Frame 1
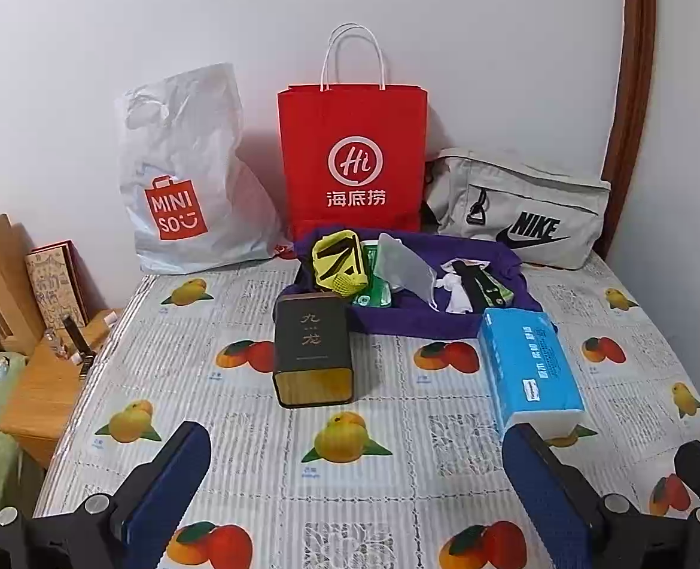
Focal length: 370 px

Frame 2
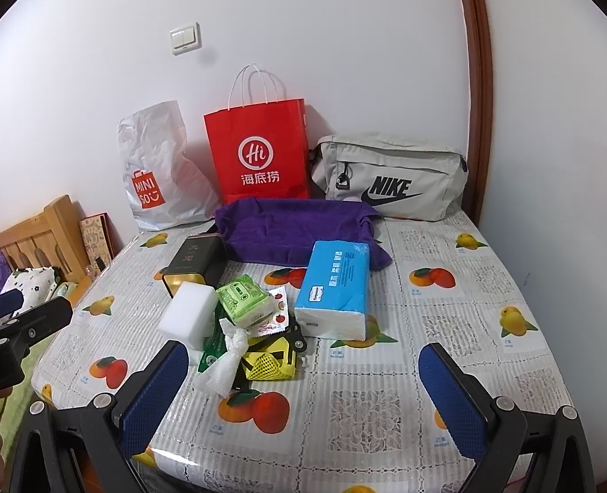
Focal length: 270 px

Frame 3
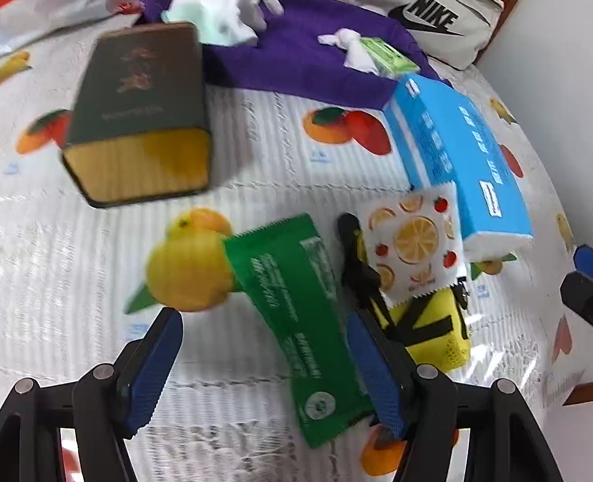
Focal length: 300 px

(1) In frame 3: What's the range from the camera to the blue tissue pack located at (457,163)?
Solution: Approx. 17.8 cm.
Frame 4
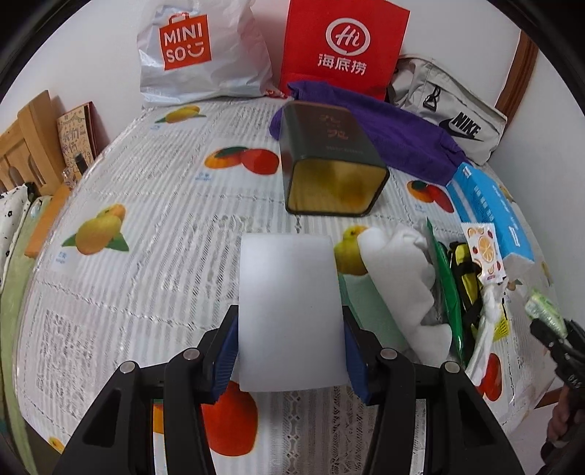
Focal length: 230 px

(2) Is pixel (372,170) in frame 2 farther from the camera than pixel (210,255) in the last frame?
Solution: Yep.
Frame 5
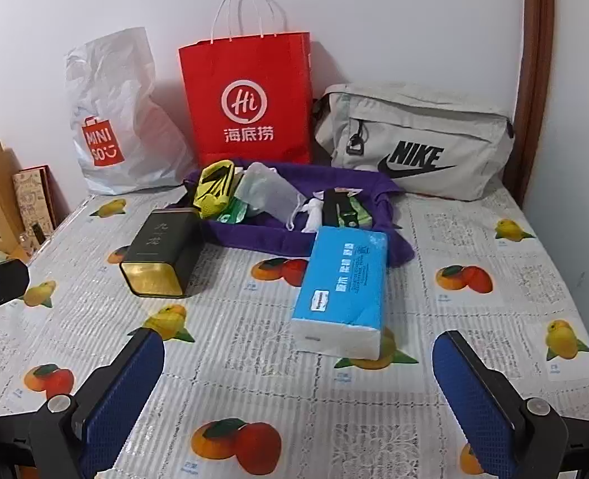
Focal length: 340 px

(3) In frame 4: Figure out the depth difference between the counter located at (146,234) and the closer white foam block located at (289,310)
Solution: Approx. 6.8 cm.
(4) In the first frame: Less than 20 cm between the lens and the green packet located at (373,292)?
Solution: Nope.
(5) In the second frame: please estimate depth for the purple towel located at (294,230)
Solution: Approx. 59.2 cm.
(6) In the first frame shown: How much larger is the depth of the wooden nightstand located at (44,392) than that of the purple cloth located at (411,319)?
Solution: Approx. 11.6 cm.
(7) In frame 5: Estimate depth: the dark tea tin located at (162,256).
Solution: Approx. 39.8 cm.
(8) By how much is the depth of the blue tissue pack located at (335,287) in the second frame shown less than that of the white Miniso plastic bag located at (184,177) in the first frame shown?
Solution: 12.1 cm.
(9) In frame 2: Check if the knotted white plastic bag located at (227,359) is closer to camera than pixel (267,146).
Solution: Yep.
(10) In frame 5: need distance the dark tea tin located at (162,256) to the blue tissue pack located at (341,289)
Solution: Approx. 21.6 cm.
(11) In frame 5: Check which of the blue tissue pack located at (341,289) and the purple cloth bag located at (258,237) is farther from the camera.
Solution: The purple cloth bag.
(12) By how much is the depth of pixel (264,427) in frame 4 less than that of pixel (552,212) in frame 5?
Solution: 48.9 cm.
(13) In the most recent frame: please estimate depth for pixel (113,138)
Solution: Approx. 55.6 cm.
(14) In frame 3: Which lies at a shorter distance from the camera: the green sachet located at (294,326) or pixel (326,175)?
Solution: The green sachet located at (294,326).
